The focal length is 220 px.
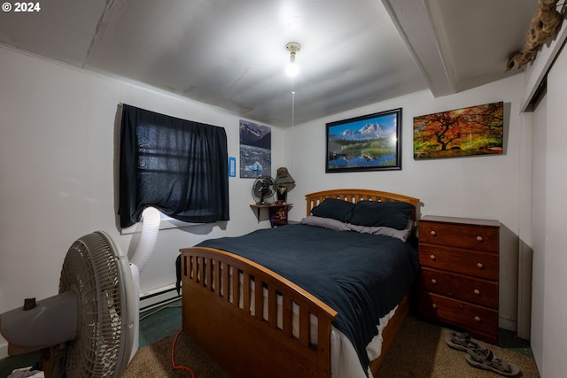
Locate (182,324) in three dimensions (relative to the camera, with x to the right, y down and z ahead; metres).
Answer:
(-0.83, 1.12, 1.85)

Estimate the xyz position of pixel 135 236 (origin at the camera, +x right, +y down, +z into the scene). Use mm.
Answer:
(-1543, 500, 2336)

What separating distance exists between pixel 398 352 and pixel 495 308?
85 cm

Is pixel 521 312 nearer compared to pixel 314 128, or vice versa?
pixel 521 312

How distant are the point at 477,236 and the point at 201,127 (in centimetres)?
300

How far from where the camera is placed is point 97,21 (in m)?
1.45

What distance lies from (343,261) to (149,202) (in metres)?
2.02

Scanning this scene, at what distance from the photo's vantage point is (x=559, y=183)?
1126 mm

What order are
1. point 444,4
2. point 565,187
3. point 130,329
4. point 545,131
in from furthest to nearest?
point 545,131, point 444,4, point 565,187, point 130,329

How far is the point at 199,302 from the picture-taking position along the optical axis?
1648mm

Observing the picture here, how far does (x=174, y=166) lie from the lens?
255cm

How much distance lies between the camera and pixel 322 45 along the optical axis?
1688 mm

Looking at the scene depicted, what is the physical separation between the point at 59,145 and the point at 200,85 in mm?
1332

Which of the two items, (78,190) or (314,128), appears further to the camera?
(314,128)

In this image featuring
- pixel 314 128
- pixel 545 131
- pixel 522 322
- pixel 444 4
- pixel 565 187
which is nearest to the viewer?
pixel 565 187

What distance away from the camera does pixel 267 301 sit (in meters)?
1.22

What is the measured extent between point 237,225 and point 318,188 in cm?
133

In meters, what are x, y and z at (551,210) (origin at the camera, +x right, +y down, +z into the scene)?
(1.46, 0.12, 1.22)

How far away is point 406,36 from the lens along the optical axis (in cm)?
144

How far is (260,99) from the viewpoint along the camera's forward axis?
8.85ft

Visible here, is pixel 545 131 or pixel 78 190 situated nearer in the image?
pixel 545 131

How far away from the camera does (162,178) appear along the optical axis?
2.46 meters

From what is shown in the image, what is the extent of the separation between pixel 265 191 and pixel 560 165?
9.56ft
